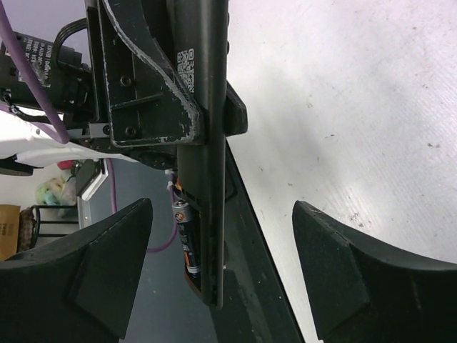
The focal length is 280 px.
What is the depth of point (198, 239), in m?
0.148
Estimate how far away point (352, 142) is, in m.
0.315
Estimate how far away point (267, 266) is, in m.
0.367
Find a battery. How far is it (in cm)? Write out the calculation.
Location: (181, 209)
Endpoints: (179, 200), (197, 273)
Apparent size = √((197 − 179)² + (273 − 200)²) = 75 px
Physical size ≈ 4.3 cm
Distance = focal length × physical size / apparent size = 280 × 4.3 / 75 = 16.1 cm
